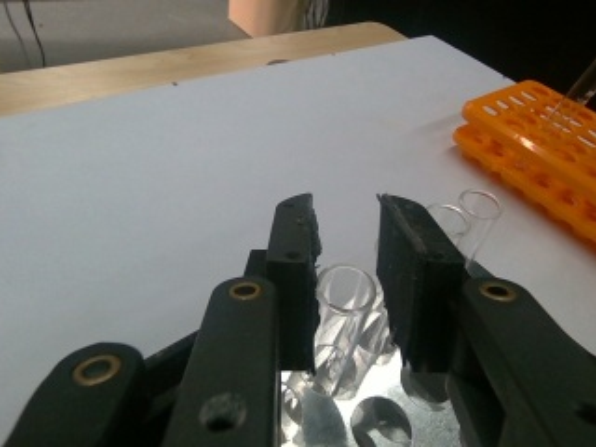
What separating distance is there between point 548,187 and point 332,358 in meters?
0.290

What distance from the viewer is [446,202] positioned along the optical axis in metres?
0.318

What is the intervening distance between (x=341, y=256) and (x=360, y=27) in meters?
0.477

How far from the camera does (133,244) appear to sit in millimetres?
240

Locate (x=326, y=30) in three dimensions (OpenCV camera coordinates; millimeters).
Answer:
(41, -275, 576)

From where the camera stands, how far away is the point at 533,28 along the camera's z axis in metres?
0.990

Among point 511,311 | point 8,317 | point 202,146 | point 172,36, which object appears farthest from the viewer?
point 172,36

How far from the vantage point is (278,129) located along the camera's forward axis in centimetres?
35.0

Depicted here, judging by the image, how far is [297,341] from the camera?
8.4 cm

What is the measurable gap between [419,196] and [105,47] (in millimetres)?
1825

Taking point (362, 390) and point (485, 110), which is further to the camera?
point (485, 110)

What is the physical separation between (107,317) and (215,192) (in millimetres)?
110

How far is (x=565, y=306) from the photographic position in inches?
10.38

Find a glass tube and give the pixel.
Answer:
(345, 298)

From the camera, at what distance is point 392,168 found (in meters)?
0.337

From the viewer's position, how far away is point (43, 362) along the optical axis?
0.186m

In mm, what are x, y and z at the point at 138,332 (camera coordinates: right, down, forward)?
(-80, 55, 204)

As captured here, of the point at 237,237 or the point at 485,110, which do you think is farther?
the point at 485,110
